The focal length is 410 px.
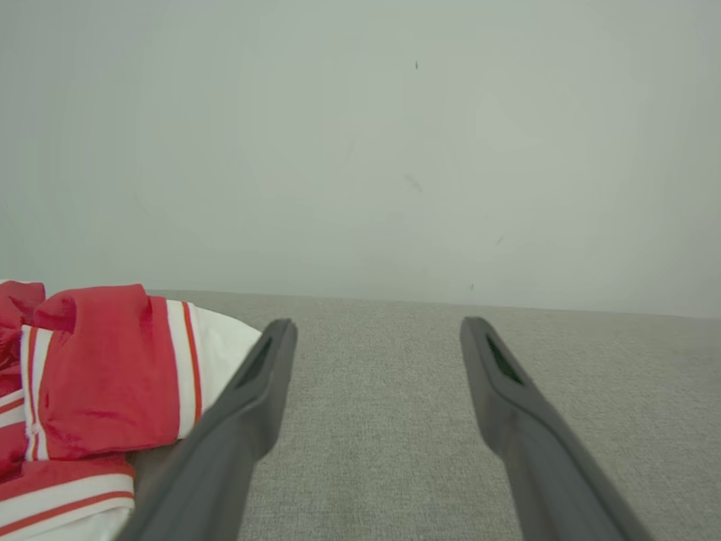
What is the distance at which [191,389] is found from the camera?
0.217 meters

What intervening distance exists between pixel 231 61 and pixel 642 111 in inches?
23.53

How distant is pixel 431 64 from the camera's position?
1.846ft

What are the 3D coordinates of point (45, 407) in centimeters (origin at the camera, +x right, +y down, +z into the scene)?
(-14.4, 6.3, 18.9)

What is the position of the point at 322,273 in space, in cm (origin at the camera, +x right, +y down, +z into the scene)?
(-6.3, 0.5, 69.0)

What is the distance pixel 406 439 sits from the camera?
0.815ft

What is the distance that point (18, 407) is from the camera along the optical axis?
20.5cm

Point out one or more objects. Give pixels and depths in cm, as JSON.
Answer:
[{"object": "garment", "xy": [40, 407], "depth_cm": 19.1}]

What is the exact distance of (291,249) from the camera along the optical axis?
66.7cm

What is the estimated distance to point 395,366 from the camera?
0.314 meters

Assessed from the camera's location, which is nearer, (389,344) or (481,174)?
(389,344)

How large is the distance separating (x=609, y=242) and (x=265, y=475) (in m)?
0.693

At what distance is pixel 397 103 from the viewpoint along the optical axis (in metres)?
0.582

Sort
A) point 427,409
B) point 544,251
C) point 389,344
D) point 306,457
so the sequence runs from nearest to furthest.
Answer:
1. point 306,457
2. point 427,409
3. point 389,344
4. point 544,251

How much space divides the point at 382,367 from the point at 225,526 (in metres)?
0.252

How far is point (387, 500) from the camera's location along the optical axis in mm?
212

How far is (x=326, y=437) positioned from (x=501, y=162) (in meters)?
0.519

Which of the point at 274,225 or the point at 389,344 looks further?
the point at 274,225
